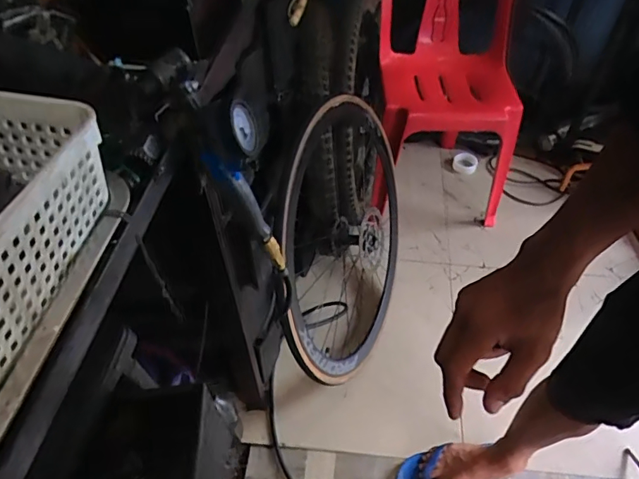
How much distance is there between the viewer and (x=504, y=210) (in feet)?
5.156

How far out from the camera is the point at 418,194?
1678 mm

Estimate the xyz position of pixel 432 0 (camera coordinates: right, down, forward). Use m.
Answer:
(0.336, -0.710, 1.445)

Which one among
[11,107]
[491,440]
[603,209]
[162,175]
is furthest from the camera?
[491,440]

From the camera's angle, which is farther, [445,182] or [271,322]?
[445,182]

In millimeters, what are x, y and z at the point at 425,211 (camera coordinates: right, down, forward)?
(358, -95, 1642)

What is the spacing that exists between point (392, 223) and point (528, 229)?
0.513 m

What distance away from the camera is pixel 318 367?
40.10 inches

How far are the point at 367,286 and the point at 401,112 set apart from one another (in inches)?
19.12

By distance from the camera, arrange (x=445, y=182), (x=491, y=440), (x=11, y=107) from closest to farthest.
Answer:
1. (x=11, y=107)
2. (x=491, y=440)
3. (x=445, y=182)

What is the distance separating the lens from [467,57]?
1503 mm

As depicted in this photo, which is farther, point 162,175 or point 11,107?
point 162,175

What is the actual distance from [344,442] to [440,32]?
3.948 feet

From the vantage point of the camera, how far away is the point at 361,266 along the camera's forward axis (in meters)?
1.128

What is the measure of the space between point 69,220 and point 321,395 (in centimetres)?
101.3

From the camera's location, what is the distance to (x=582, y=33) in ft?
5.360

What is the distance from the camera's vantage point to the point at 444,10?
4.797 feet

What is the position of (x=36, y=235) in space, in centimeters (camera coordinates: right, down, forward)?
(-15.3, -0.2, 27.2)

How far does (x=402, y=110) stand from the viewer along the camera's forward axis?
132.9cm

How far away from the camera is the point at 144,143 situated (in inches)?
19.28

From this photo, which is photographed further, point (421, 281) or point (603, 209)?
point (421, 281)

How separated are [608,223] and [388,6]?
1198mm

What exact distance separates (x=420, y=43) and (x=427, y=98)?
0.260 metres
